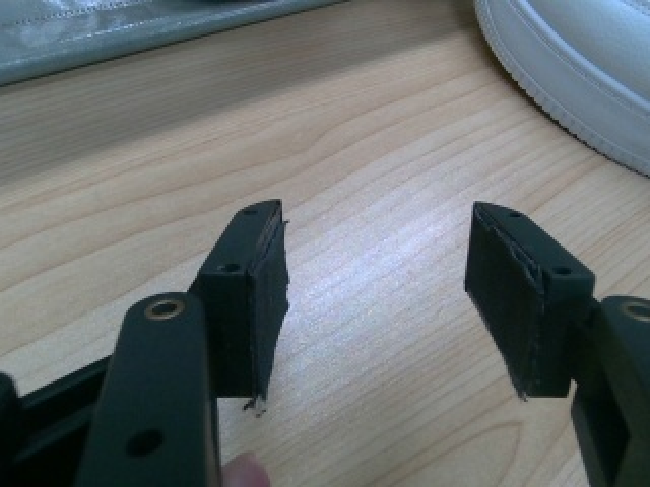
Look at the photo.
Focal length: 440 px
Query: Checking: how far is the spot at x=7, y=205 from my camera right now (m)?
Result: approx. 0.146 meters
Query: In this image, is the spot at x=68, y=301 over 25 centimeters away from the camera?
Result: no
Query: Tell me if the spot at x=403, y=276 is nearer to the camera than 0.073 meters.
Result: no
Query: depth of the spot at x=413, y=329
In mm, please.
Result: approx. 144 millimeters
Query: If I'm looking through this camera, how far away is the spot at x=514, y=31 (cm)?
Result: approx. 20.1 centimeters
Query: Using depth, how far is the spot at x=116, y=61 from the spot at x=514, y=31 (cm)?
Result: approx. 17.7 centimeters
